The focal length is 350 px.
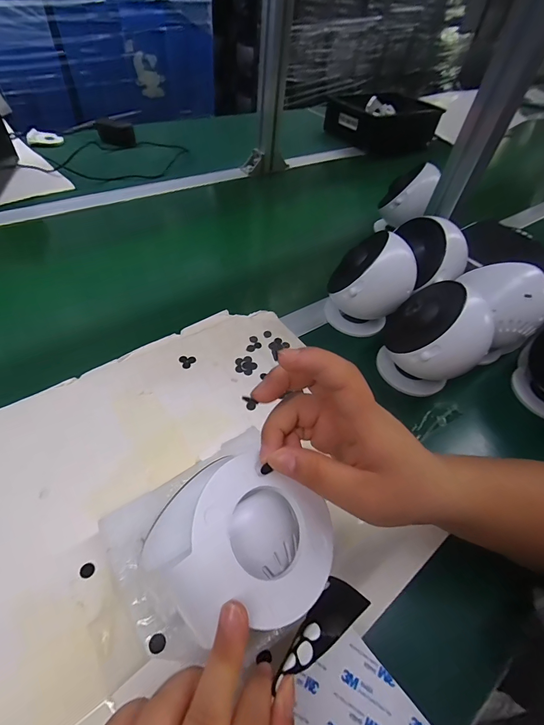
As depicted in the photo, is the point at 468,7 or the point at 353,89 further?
the point at 468,7

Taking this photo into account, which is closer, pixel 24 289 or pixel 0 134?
pixel 0 134

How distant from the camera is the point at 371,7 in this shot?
1277mm

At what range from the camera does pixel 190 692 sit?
153 mm

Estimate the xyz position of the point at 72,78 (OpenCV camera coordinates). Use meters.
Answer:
(-0.496, -0.707, 0.872)

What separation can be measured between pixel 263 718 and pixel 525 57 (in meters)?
0.618

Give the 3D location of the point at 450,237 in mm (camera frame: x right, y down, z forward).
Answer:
(223, -156, 439)

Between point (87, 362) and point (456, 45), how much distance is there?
2.268 meters

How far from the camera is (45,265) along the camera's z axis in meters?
1.076

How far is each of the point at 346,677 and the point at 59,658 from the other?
0.637ft

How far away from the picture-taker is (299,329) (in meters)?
0.514

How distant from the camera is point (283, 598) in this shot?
18.4 centimetres

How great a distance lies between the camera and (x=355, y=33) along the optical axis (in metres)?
1.309

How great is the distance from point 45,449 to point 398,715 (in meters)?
0.341

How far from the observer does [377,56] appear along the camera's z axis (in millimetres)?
1439

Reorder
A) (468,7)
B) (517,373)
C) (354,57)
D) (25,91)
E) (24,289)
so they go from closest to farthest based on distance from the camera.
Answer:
(517,373)
(25,91)
(24,289)
(354,57)
(468,7)

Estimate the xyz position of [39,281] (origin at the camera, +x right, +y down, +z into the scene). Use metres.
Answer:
(-0.716, -0.249, 1.081)

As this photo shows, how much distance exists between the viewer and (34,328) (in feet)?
3.634

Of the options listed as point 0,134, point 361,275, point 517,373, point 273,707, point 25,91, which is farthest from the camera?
point 25,91

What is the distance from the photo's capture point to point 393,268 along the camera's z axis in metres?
0.403

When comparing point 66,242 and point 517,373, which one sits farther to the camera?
point 66,242

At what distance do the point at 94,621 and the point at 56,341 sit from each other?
109.8cm

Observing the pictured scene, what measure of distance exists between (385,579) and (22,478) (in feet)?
1.076
